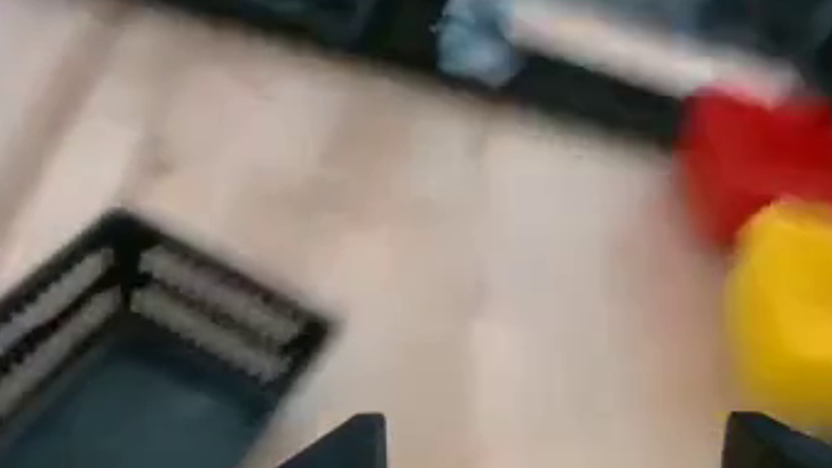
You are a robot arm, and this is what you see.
**Question:** Where would you grab the black basket @ (x=40, y=459), its left or right side, to pull it in toward the middle of the image?
**Answer:** right

**Question:** To centre the black basket @ (x=40, y=459) in view, should the wrist camera pan left or right?
**Answer:** left

